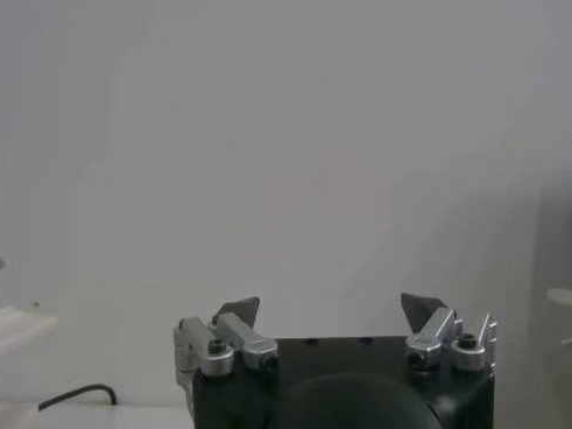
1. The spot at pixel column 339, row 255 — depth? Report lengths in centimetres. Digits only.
57.6
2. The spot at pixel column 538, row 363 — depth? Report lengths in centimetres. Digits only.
59.1
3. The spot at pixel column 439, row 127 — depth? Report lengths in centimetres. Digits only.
59.2
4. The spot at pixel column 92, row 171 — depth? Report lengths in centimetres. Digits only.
55.9
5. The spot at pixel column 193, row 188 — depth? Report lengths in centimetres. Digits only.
56.5
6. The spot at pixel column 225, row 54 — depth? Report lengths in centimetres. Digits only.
56.4
